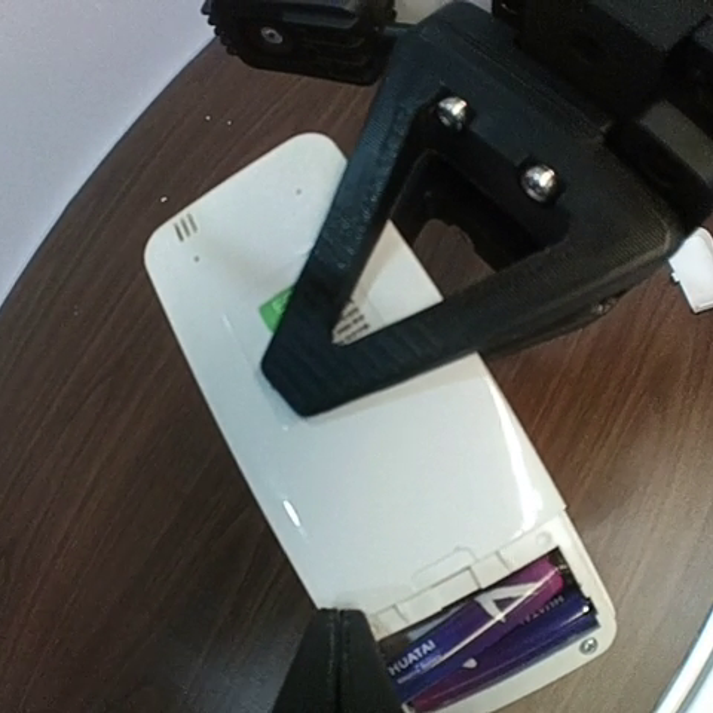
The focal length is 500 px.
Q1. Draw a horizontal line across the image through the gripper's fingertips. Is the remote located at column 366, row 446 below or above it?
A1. above

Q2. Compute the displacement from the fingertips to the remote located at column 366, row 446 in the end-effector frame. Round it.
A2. right by 0.01 metres / up by 0.03 metres / forward by 0.02 metres

